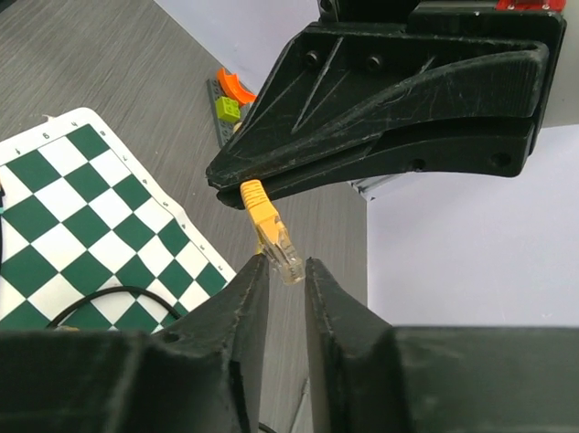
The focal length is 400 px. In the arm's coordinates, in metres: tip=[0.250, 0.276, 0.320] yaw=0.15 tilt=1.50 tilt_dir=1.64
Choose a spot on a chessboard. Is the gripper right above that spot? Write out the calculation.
Chessboard: pixel (100, 233)
Where the gripper would land: (4, 376)
Gap right in the image ≈ 0.037 m
Gap up in the image ≈ 0.153 m
Image right, in the arm's axes = (cos(yaw), sin(yaw)) = (cos(0.15), sin(0.15)) = (0.989, 0.149)
Image up, in the arm's axes = (-sin(yaw), cos(yaw)) = (-0.149, 0.989)
Move = gap right * image right + gap up * image up = 0.037 * (0.989, 0.149) + 0.153 * (-0.149, 0.989) = (0.014, 0.157) m
Target = tip + move = (0.250, 0.276) + (0.014, 0.157) = (0.264, 0.433) m
Length of the move = sqrt(0.014^2 + 0.157^2) = 0.158 m
Lined up (within 0.02 m)? 0.158 >= 0.02, so no
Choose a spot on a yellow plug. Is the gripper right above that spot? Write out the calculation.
Yellow plug: pixel (274, 242)
Where the gripper would land: (4, 376)
Gap right in the image ≈ -0.016 m (measured parallel to the ground, though from here the point appears right of the landing spot)
Gap up in the image ≈ -0.002 m
Image right, in the arm's axes = (cos(yaw), sin(yaw)) = (cos(0.15), sin(0.15)) = (0.989, 0.149)
Image up, in the arm's axes = (-sin(yaw), cos(yaw)) = (-0.149, 0.989)
Move = gap right * image right + gap up * image up = -0.016 * (0.989, 0.149) + (-0.002) * (-0.149, 0.989) = (-0.016, -0.004) m
Target = tip + move = (0.250, 0.276) + (-0.016, -0.004) = (0.234, 0.272) m
Length of the move = sqrt((-0.016)^2 + (-0.004)^2) = 0.016 m
Lined up (within 0.02 m)? 0.016 < 0.02, so yes
